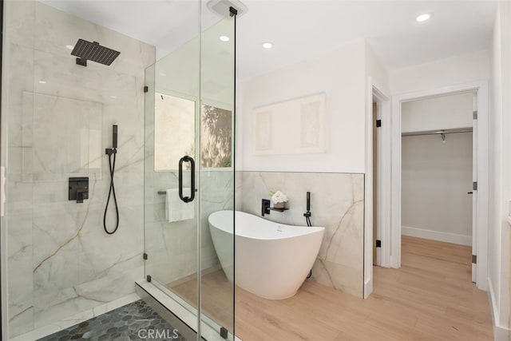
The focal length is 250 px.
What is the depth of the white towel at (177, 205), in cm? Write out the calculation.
Edge pixels: (177, 188), (177, 221)
Physical size ~ 26.7 cm
Apparent size = 221 - 188 = 33 px
Distance = focal length * physical size / apparent size = 250 * 26.7 / 33 = 202.3 cm
